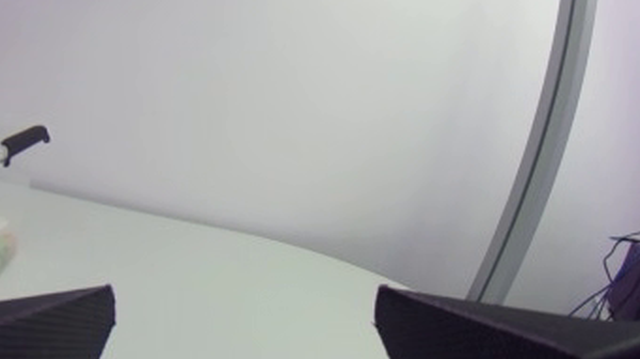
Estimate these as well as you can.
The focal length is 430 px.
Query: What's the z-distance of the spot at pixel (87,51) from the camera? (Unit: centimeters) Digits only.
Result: 64.7
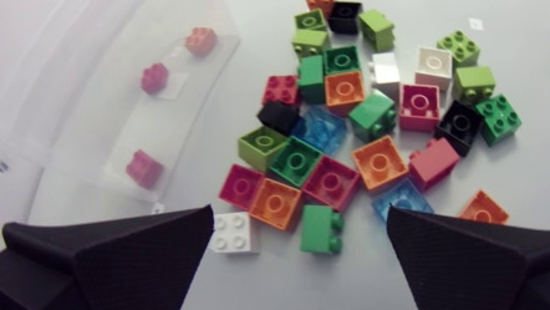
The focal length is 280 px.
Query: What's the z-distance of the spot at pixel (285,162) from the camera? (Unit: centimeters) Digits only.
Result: 22.7
